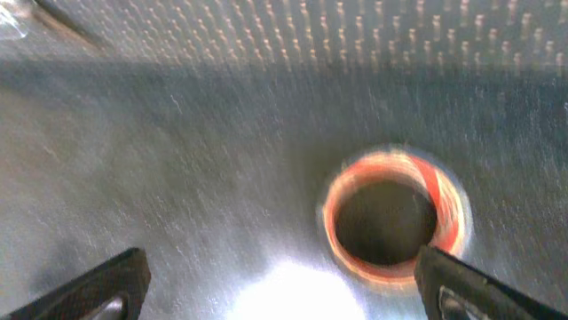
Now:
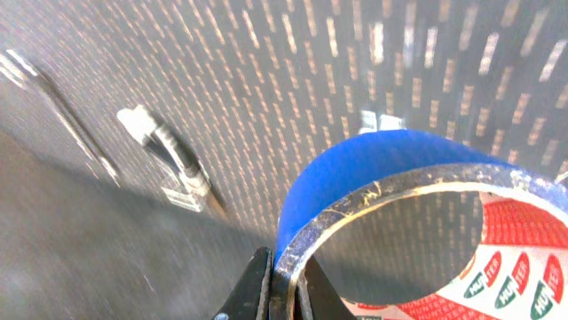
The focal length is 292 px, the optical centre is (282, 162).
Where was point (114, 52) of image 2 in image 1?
out of view
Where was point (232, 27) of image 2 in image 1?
out of view
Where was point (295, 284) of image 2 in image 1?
moved
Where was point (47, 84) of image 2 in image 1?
out of view
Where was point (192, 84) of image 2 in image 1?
out of view
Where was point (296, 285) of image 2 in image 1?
moved
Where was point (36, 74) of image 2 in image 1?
out of view
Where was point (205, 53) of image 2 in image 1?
out of view
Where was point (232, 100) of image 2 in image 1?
out of view
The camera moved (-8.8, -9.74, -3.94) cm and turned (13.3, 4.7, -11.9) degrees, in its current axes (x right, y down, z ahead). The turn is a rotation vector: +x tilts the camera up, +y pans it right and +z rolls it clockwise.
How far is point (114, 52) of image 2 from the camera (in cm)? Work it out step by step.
Match in image 1: out of view, so can't triangulate
Depth: about 22.0 cm
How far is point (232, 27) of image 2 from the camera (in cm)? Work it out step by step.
Match in image 1: out of view, so can't triangulate
Depth: about 16.7 cm
